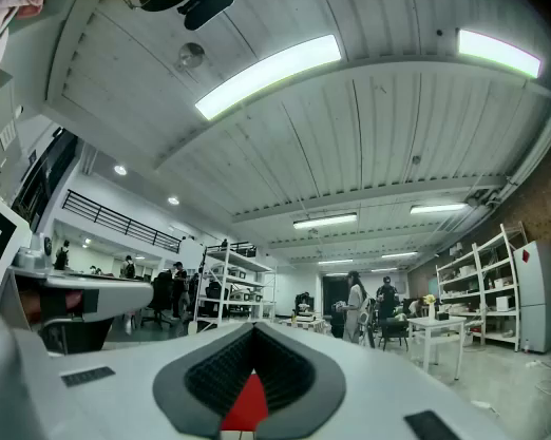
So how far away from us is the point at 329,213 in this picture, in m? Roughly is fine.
3.5
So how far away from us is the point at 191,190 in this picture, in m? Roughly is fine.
2.8
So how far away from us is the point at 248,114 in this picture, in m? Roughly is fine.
1.5
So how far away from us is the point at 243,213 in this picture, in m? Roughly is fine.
3.6
